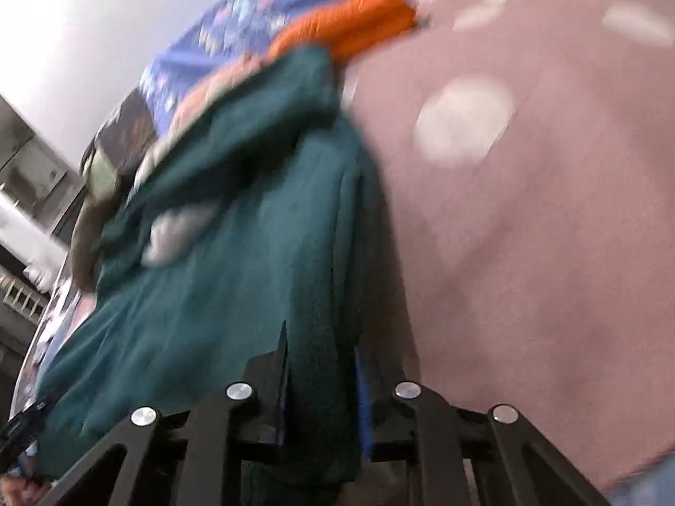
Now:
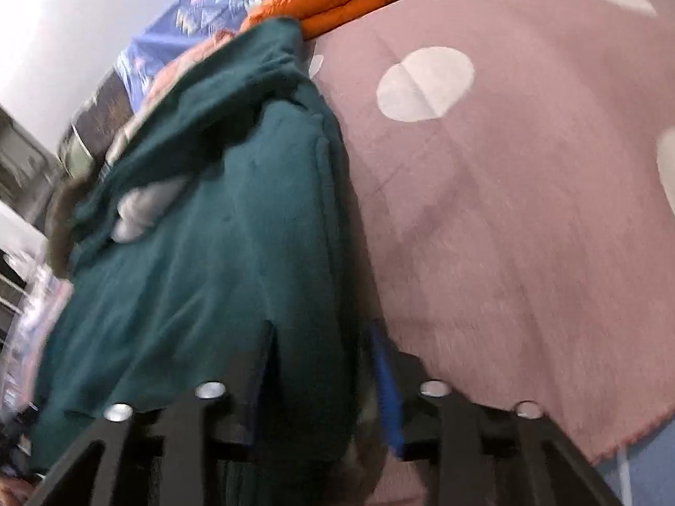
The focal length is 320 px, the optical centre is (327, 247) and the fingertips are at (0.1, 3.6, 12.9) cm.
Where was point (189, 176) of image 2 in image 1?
[222, 202]
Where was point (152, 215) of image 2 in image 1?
[184, 241]
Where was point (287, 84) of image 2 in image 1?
[322, 115]
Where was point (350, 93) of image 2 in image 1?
[385, 125]
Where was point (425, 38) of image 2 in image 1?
[456, 65]
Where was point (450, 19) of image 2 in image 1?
[480, 45]
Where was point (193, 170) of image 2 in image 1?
[227, 196]
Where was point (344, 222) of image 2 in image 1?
[372, 253]
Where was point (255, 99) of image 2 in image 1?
[291, 132]
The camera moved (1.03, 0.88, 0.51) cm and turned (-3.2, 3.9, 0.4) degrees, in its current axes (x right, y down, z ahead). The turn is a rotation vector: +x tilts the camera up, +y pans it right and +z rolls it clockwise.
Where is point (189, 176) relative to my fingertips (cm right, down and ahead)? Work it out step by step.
Same point in image 1: (222, 202)
Lens distortion: small
With the camera's turn undone = (222, 202) rotated by (3.2, -3.9, -0.4) degrees = (196, 183)
Parallax in x = 196 - 189 = 7 px, too small to triangulate
Depth ≈ 30.0 cm
Right of the camera ≈ -14.1 cm
Down from the camera ≈ -7.3 cm
From the fingertips = (right, down, depth) - fingertips = (-14.1, -7.3, 30.0) - (0.1, 3.6, 12.9) = (-14.2, -10.9, 17.1) cm
Is that point where the fingertips would close? no
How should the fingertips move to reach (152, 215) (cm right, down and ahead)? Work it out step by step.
Same point in image 1: (184, 241)
Lens distortion: too large to triangulate
Depth ≈ 29.9 cm
Right of the camera ≈ -18.3 cm
Down from the camera ≈ -3.4 cm
From the fingertips = (right, down, depth) - fingertips = (-18.3, -3.4, 29.9) - (0.1, 3.6, 12.9) = (-18.4, -7.0, 17.0) cm
Is that point where the fingertips would close? no
